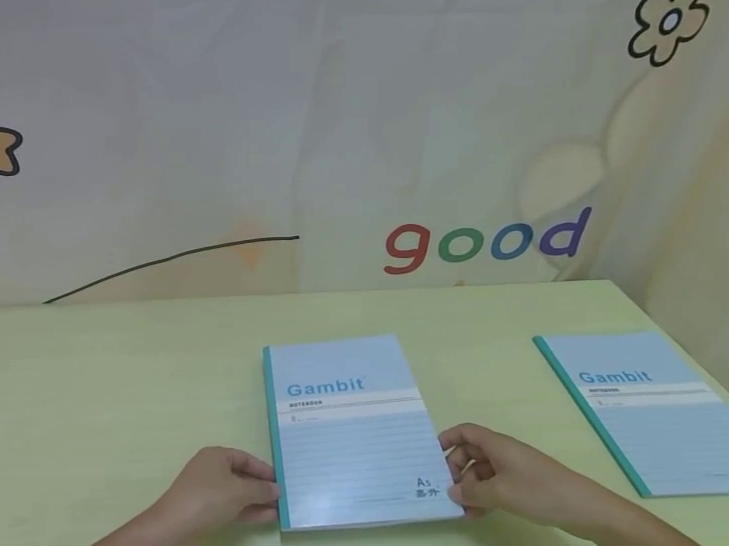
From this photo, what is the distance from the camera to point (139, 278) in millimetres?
614

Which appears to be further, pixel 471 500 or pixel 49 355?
pixel 49 355

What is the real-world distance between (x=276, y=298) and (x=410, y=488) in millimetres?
309

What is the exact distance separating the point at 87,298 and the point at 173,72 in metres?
0.33

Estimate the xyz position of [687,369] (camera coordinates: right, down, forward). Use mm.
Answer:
(342, 117, 643)

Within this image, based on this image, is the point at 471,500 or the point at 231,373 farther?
the point at 231,373

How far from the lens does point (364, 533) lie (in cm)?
42.6

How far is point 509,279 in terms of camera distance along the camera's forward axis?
737 mm

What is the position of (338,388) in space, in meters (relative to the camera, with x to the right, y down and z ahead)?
(-0.026, 0.126, 0.509)

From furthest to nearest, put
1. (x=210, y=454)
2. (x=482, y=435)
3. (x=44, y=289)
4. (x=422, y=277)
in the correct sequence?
1. (x=422, y=277)
2. (x=44, y=289)
3. (x=482, y=435)
4. (x=210, y=454)

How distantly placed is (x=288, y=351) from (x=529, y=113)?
15.37 inches

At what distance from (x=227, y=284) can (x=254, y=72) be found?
0.28 metres

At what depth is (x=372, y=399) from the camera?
1.637ft

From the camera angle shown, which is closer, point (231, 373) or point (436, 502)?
point (436, 502)

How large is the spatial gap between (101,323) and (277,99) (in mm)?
359

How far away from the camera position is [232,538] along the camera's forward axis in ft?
1.27

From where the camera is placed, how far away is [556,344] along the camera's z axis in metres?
0.65

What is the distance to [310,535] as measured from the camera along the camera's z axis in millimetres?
417

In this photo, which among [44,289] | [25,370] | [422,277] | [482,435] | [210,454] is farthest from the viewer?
[422,277]

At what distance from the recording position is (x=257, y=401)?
551 mm

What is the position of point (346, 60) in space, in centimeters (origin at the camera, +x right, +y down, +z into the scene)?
(-1.9, -23.8, 52.5)

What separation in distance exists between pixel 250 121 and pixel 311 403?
329 millimetres

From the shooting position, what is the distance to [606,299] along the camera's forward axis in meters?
0.73
